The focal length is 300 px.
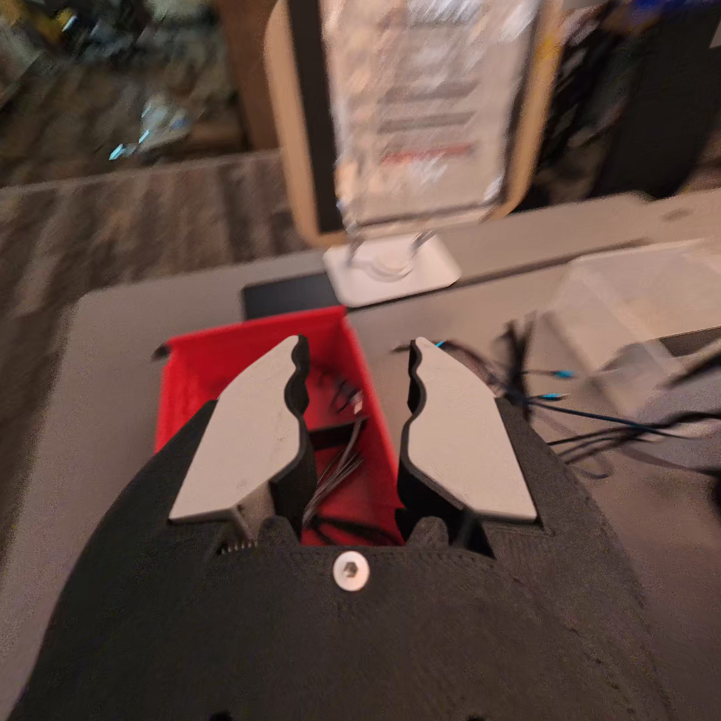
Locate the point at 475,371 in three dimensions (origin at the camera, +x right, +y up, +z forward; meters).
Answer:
(0.175, -0.017, 0.460)

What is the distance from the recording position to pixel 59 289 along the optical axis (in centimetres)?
156.1

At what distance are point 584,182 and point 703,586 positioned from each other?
2686 mm

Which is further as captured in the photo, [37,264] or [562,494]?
[37,264]

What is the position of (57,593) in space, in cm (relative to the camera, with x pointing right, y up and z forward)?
(-30.3, -23.3, 30.3)

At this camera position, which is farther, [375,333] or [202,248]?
[202,248]

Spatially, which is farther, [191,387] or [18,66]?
[18,66]

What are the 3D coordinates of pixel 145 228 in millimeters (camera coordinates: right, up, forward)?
(-1315, 807, 1850)

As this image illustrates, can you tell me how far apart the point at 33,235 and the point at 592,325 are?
276.9cm

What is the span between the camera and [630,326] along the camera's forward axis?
0.39m

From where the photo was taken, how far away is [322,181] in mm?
370

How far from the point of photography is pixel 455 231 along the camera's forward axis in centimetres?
65.0

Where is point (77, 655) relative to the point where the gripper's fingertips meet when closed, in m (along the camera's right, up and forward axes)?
(-0.041, -0.052, -0.100)

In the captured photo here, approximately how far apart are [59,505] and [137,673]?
0.46m

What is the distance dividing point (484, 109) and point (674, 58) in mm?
776

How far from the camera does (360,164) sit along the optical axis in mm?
370

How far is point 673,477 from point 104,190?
10.016 feet

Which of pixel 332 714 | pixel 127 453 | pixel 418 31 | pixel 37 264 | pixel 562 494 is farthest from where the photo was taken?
pixel 37 264

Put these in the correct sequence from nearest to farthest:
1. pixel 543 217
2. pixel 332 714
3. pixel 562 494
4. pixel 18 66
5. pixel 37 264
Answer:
pixel 332 714
pixel 562 494
pixel 543 217
pixel 37 264
pixel 18 66

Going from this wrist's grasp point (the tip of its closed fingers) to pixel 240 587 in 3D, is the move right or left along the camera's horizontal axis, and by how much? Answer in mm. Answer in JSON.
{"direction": "left", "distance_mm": 19}

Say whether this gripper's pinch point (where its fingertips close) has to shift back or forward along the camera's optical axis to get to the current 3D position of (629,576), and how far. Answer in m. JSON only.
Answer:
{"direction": "back", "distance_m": 0.092}

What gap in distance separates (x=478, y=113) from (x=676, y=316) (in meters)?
0.46

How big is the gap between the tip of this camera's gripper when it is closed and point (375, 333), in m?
0.35

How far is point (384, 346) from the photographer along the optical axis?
0.48m

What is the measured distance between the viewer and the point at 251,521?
6.4 cm

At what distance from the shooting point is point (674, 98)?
771 millimetres

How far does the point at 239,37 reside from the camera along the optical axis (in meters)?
1.85
